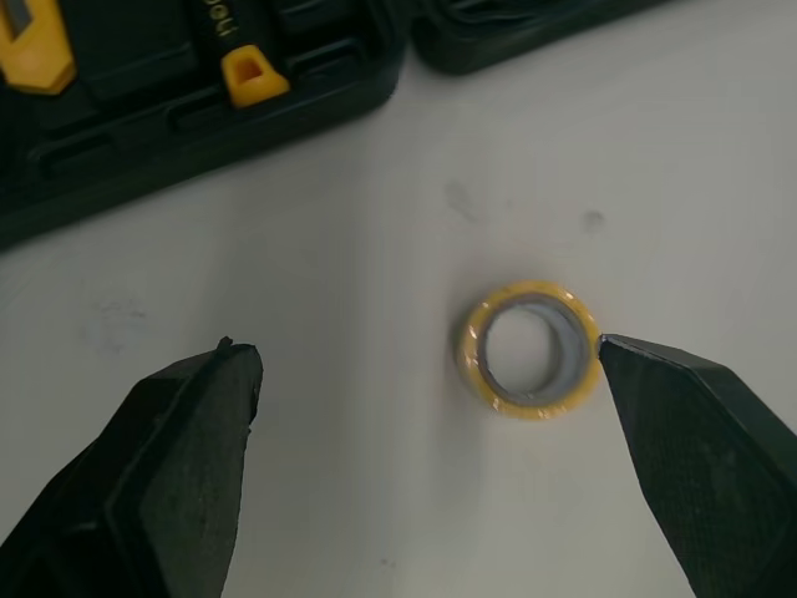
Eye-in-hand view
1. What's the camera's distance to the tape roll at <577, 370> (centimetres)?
about 15.9 centimetres
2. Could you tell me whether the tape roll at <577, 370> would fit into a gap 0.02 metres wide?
no
